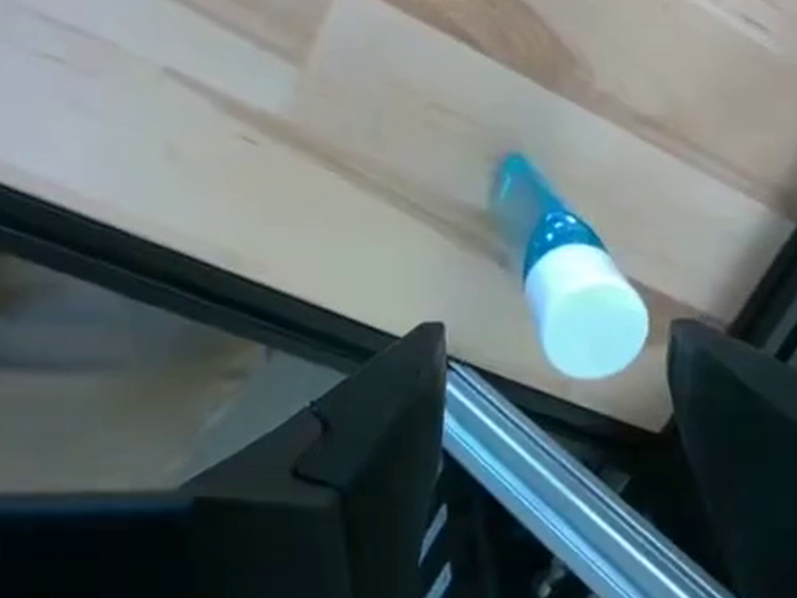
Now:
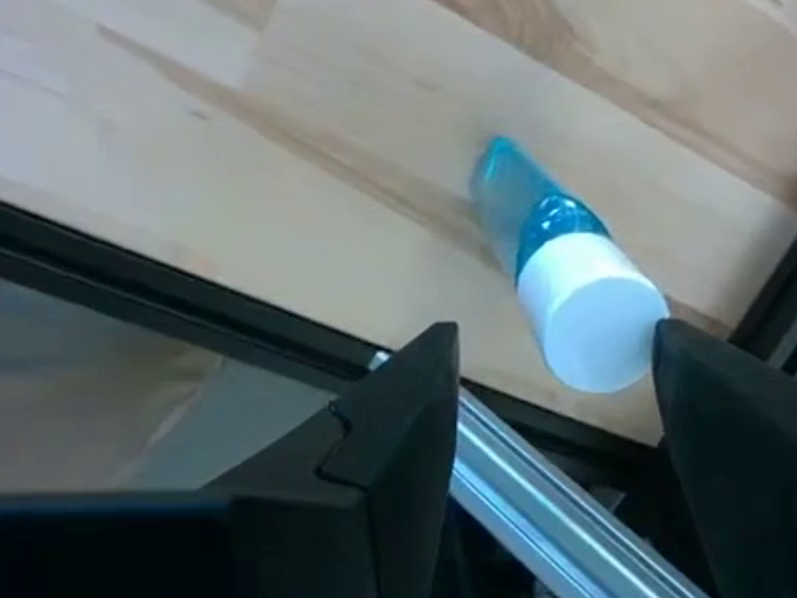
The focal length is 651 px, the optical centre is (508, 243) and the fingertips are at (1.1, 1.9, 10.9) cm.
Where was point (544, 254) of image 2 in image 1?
[546, 262]
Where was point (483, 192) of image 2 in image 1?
[498, 204]
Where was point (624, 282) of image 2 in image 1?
[612, 289]
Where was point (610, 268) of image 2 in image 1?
[601, 276]
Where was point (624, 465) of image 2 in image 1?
[628, 447]
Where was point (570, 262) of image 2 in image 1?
[566, 270]
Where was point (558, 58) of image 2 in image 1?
[562, 84]
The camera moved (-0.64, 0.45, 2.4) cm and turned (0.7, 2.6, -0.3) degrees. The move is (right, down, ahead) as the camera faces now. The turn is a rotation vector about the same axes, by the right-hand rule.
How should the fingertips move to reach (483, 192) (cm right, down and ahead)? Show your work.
In image 1: (498, 204)
Lens distortion: small
Corrected for the turn = (498, 204) rotated by (-0.7, -2.6, 0.3) degrees = (469, 212)
Shift in y = 212 − 192 = 20 px
Pixels from centre = 212 − 243 = -31 px
Depth = (focal length × move down − pixels from centre × move ahead) ÷ shift = (651 × 0.45 − (-31) × 2.4) ÷ 20 = (292.95 − (-74.4)) ÷ 20 = 367.35 ÷ 20 = 18.4 cm
Right of the camera = (x − centre x) × depth ÷ focal length = (483 − 508) × 18.4 ÷ 651 = -0.7 cm
Down from the camera = (y − centre y) × depth ÷ focal length = (192 − 243) × 18.4 ÷ 651 = -1.4 cm
Offset = (right, down, depth) − fingertips = (-0.7, -1.4, 18.4) − (1.1, 1.9, 10.9) = (-1.8, -3.3, 7.5) cm
Between the fingers? no
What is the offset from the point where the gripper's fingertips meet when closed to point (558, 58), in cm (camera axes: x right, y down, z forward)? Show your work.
In image 1: (562, 84)
Lens distortion: small
Corrected for the turn = (562, 84) rotated by (-0.7, -2.6, 0.3) degrees = (533, 93)
Shift in y = 93 − 58 = 35 px
Pixels from centre = 93 − 243 = -150 px
Depth = (focal length × move down − pixels from centre × move ahead) ÷ shift = (651 × 0.45 − (-150) × 2.4) ÷ 35 = (292.95 − (-360)) ÷ 35 = 652.95 ÷ 35 = 18.7 cm
Right of the camera = (x − centre x) × depth ÷ focal length = (558 − 508) × 18.7 ÷ 651 = 1.4 cm
Down from the camera = (y − centre y) × depth ÷ focal length = (58 − 243) × 18.7 ÷ 651 = -5.3 cm
Offset = (right, down, depth) − fingertips = (1.4, -5.3, 18.7) − (1.1, 1.9, 10.9) = (0.3, -7.2, 7.8) cm
Between the fingers? no
